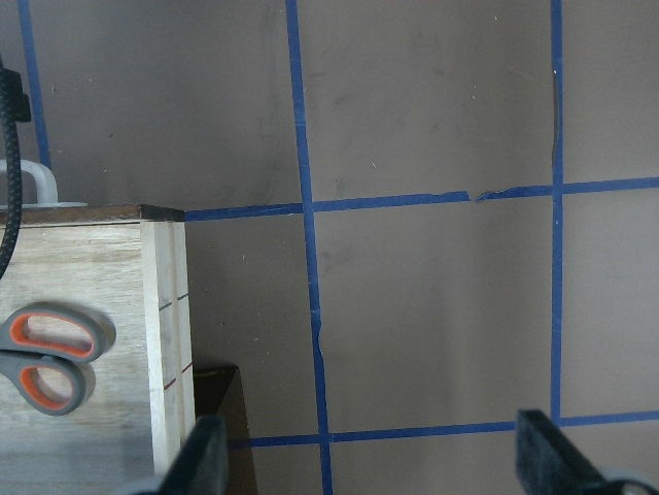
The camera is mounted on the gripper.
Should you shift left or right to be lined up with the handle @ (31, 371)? From what I can see, left.
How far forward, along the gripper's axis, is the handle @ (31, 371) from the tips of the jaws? 0.186 m forward.
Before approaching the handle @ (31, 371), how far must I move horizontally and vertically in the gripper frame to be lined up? Move the gripper 0.236 m left and 0.053 m down.
